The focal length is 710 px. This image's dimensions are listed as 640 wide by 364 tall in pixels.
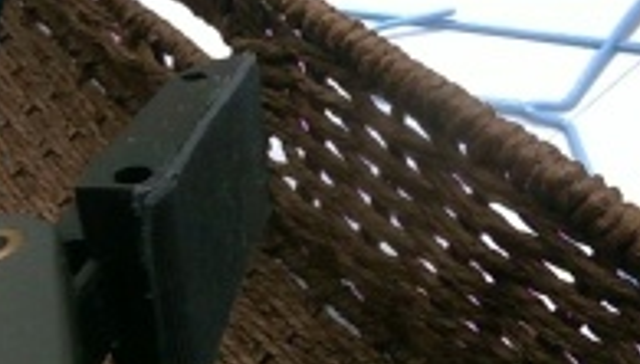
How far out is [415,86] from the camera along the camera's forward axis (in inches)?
5.83

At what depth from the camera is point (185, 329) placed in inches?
3.46

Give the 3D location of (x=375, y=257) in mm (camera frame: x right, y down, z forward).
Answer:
(16, 20, 195)

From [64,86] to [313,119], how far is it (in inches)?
6.49

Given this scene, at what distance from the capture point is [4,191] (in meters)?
0.284

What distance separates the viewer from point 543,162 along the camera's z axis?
0.424ft

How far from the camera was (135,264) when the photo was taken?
0.270ft

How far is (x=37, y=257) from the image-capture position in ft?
0.252

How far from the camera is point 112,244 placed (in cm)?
8.3

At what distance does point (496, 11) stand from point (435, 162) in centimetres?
21.1

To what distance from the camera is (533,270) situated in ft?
0.481

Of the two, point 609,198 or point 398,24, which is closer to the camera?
point 609,198

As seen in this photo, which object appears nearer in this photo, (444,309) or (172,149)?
(172,149)

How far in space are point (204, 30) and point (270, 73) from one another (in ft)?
0.511

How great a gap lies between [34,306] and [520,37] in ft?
0.969

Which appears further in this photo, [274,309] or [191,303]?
[274,309]

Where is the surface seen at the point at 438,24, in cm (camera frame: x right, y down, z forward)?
(5.7, -7.6, 33.6)

